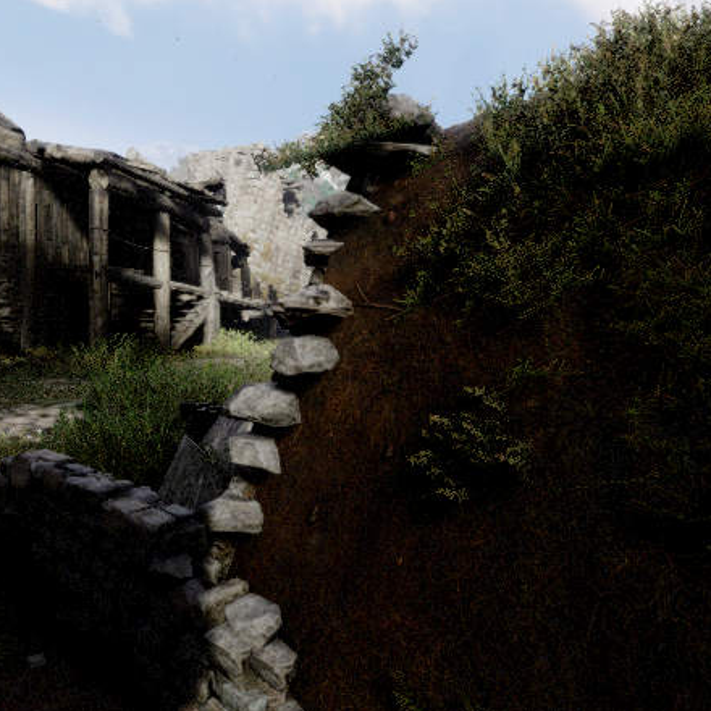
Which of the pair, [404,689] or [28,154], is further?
[28,154]

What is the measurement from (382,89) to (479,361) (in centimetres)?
136

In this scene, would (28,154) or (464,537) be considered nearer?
(464,537)

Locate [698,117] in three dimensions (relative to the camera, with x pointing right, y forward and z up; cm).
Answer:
(104, 172, 72)

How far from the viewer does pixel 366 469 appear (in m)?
2.17

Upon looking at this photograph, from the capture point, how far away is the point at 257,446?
248 centimetres

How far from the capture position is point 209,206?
1591 centimetres

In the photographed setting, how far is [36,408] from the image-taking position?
23.1 feet

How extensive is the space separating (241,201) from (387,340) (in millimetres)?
28933

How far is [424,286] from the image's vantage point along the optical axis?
90.8 inches

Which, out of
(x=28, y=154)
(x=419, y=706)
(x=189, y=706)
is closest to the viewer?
(x=419, y=706)

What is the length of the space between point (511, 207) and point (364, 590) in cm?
161

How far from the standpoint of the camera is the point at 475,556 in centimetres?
171

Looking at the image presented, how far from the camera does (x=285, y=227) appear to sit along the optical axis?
31204mm

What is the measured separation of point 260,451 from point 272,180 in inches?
1166

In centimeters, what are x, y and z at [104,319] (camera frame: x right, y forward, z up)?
(-591, 1174, 83)

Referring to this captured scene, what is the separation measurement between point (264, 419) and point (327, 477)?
0.42 m

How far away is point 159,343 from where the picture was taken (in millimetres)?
13842

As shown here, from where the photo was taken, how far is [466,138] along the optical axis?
2645mm

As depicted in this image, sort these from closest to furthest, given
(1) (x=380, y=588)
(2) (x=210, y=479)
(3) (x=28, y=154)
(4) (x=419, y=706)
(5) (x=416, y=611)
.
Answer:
1. (4) (x=419, y=706)
2. (5) (x=416, y=611)
3. (1) (x=380, y=588)
4. (2) (x=210, y=479)
5. (3) (x=28, y=154)

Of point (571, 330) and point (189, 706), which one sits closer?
point (571, 330)

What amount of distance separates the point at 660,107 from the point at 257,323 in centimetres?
2235

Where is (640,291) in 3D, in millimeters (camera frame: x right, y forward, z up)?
(927, 1796, 203)
